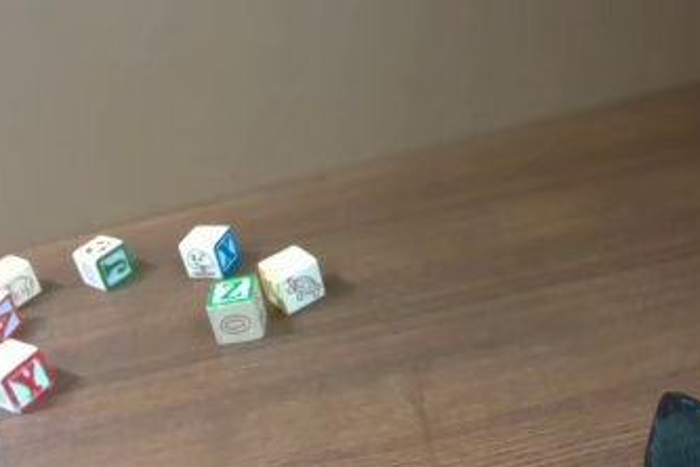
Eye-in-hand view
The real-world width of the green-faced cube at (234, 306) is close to 36mm.
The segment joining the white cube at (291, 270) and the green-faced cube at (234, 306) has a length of 45mm.
